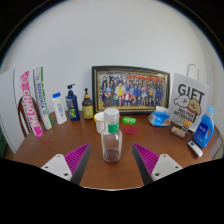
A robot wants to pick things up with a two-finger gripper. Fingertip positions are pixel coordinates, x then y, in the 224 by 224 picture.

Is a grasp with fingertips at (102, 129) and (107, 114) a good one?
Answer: Yes

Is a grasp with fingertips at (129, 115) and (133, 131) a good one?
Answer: No

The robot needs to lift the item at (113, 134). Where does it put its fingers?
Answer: [[101, 122], [121, 122]]

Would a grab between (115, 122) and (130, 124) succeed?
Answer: No

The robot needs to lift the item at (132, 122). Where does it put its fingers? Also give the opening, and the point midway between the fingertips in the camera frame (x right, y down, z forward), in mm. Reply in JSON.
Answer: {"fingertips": [[121, 121], [135, 123]], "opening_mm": 90, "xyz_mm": [100, 67, 531]}

